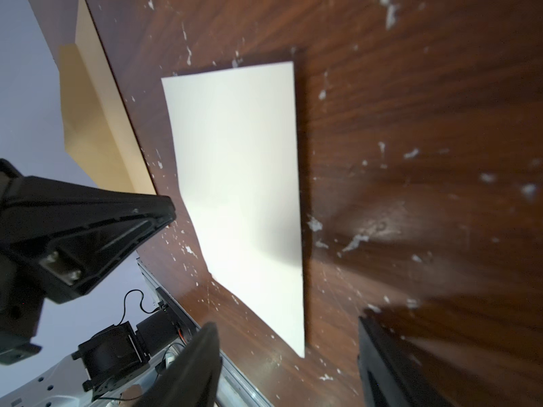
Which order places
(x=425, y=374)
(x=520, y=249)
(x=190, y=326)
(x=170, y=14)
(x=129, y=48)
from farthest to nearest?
(x=190, y=326)
(x=129, y=48)
(x=170, y=14)
(x=425, y=374)
(x=520, y=249)

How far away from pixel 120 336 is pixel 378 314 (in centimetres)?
49.5

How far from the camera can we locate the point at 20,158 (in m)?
0.543

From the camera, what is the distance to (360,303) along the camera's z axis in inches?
3.76

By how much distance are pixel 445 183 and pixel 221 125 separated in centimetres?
10.0

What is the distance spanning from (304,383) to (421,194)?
5.31 inches

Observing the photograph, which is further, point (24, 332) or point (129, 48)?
point (129, 48)

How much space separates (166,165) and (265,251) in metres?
0.127

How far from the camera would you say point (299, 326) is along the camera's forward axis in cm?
13.0

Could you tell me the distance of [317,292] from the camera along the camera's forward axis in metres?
0.112

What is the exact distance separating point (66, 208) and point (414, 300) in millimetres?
181

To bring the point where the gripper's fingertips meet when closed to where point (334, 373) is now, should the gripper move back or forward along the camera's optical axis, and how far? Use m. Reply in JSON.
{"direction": "forward", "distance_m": 0.024}

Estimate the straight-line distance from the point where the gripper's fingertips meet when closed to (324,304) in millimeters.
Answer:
29

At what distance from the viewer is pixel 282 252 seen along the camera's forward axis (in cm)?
12.1

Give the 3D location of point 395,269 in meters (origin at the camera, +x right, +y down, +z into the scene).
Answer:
(0.044, 0.022, 0.081)

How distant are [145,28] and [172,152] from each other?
7.7 centimetres

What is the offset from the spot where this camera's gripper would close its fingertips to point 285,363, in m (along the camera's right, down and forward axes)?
(0.008, 0.050, 0.059)

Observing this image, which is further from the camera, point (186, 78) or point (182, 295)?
point (182, 295)

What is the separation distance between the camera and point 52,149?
57.2 centimetres

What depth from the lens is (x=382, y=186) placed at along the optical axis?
7.6 centimetres

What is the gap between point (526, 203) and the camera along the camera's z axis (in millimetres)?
52

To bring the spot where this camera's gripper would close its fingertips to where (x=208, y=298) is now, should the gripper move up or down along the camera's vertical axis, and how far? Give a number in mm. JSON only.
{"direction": "down", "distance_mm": 39}

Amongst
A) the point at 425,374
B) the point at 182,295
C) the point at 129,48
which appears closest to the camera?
the point at 425,374

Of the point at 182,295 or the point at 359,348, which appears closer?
the point at 359,348

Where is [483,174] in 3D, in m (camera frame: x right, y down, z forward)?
(0.053, -0.007, 0.056)

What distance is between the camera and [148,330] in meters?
0.436

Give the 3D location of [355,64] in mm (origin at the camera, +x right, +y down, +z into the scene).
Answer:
(26, -40, 71)
